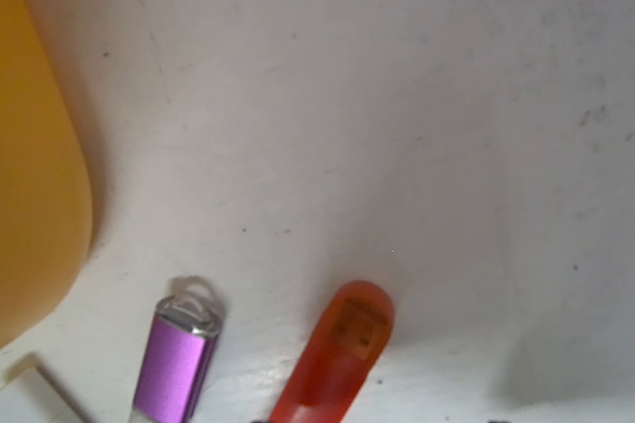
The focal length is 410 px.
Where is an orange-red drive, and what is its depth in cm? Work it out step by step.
Location: (354, 328)
Endpoints: (296, 366), (352, 399)
Size in the image = √((352 − 296)² + (399 − 366)²) = 65 px
True size ≈ 1.6 cm
Depth = focal length × true size / size in the image = 410 × 1.6 / 65 = 10.1 cm
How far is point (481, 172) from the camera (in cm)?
9.0
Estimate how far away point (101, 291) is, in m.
0.114
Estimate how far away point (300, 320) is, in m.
0.107
